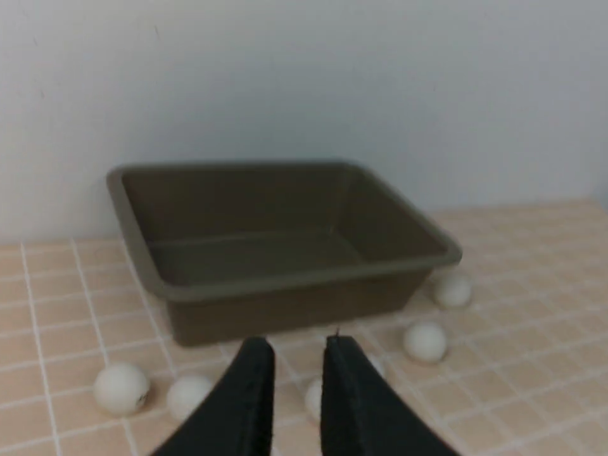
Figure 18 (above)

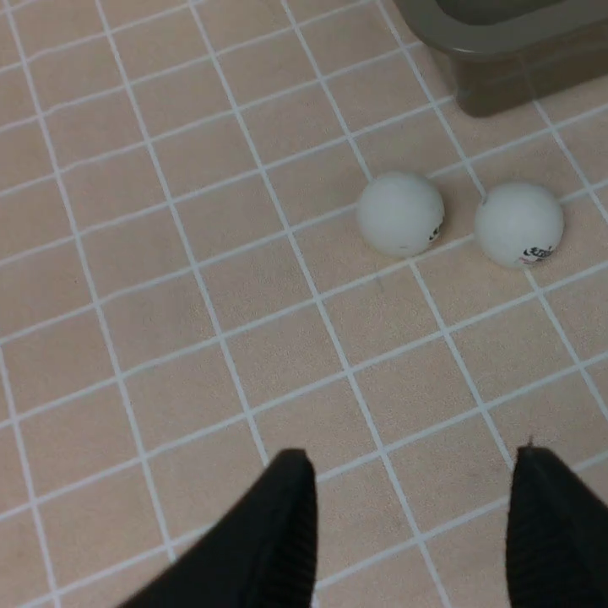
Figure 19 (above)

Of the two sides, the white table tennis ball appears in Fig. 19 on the right.
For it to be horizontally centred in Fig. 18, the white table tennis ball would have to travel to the right.
